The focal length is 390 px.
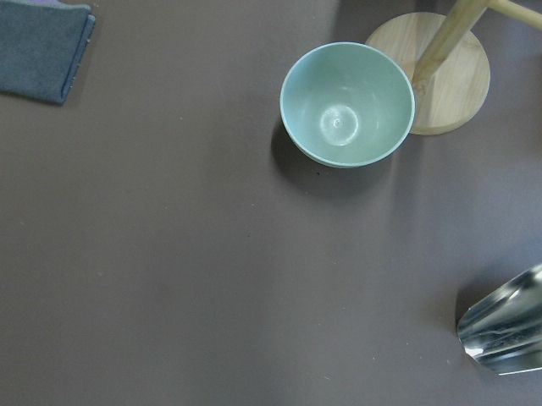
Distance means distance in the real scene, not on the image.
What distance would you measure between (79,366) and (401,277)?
349 millimetres

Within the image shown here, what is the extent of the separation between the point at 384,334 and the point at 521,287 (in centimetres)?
14.2

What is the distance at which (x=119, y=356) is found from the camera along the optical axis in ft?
1.322

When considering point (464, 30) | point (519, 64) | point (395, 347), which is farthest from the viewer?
point (519, 64)

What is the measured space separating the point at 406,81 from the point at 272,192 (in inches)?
7.11

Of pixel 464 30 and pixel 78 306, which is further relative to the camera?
pixel 78 306

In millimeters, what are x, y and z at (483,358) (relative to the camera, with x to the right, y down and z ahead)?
(213, 157, 391)

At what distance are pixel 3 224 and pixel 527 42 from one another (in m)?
0.638

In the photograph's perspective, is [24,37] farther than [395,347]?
Yes

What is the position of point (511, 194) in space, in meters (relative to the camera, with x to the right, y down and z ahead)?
(0.266, -0.008, 0.432)

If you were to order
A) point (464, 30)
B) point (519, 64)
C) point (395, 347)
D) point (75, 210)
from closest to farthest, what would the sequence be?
point (464, 30), point (395, 347), point (75, 210), point (519, 64)

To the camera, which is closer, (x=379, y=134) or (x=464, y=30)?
(x=464, y=30)

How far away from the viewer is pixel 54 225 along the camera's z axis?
428 mm

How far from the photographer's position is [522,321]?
1.249 ft

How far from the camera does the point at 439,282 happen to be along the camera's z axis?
0.415 metres

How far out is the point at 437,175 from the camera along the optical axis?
17.15 inches

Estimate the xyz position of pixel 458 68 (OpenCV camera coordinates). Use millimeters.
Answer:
(215, -153, 447)

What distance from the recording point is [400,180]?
1.427 feet

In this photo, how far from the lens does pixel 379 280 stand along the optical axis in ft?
1.364

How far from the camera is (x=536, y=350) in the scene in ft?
1.237

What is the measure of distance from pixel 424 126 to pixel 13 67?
48.0 cm

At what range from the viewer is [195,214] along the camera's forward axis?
42.9 cm

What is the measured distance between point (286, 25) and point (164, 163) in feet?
0.723
